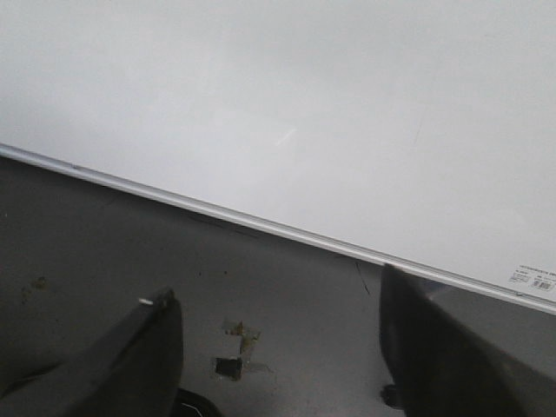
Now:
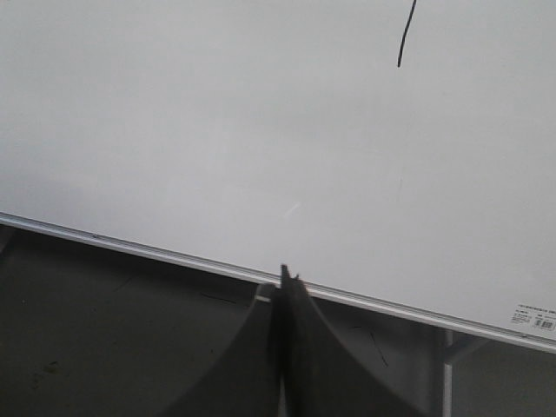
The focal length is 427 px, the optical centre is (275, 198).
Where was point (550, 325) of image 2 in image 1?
[548, 286]
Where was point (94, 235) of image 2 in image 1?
[73, 166]
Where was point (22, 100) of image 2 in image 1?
out of view
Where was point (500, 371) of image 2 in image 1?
[477, 304]
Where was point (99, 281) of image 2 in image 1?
[84, 199]
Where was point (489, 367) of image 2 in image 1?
[467, 301]
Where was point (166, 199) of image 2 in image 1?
[152, 133]
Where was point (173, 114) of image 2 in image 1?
[159, 35]
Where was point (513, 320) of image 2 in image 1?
[512, 279]
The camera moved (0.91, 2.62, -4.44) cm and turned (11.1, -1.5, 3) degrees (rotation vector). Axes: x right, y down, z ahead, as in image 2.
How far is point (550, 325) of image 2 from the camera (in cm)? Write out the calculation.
In image 1: (548, 286)
Lens distortion: small
With the camera's turn undone = (548, 286) rotated by (-11.1, 1.5, -3) degrees = (588, 363)
Disparity in x = 588 - 550 = 38 px
Pixels from centre = 588 - 275 = 313 px
Depth = (focal length × move right - pixels from centre × move ahead) / disparity = (427 × 0.91 - 313 × (-4.44)) / 38 = (388.57 - (-1389.72)) / 38 = 1778.29 / 38 = 46.8 cm
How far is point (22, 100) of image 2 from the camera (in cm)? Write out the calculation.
In image 1: out of view, so can't triangulate
Estimated depth ≈ 48.5 cm
